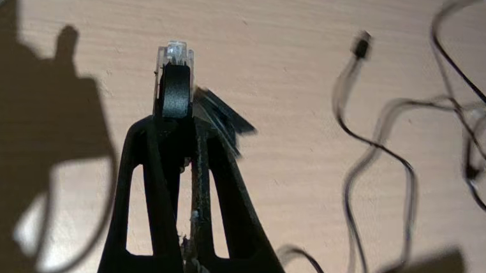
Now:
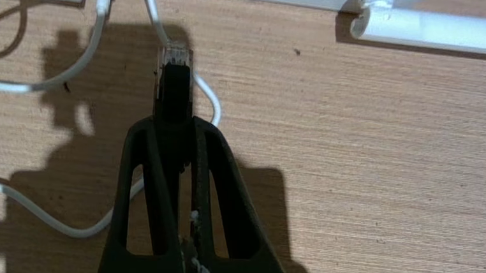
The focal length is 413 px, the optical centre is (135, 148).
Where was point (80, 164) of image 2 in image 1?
out of view
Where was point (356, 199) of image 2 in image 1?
[102, 29]
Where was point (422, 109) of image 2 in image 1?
out of view
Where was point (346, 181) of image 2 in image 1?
[97, 19]
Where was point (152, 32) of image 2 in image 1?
out of view
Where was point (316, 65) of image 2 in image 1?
out of view
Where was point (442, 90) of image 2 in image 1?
out of view
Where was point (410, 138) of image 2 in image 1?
out of view
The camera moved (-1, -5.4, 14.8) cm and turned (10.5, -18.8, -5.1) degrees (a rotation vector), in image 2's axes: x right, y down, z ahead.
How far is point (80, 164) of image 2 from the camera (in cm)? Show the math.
Same point in image 1: out of view, so can't triangulate
Estimated depth ≈ 17.4 cm
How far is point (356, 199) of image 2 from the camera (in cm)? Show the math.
Same point in image 1: (102, 29)
Lens distortion: small
Corrected for the turn = (102, 29) rotated by (-10.5, 18.8, 5.1) degrees = (246, 109)
Parallax in x = 246 − 356 = -110 px
Pixels from centre = 246 − 135 = 111 px
Depth = (focal length × move right − pixels from centre × move ahead) ÷ parallax = (413 × (-1) − 111 × 14.8) ÷ (-110) = (-413 − 1642.8) ÷ (-110) = -2055.8 ÷ (-110) = 18.7 cm
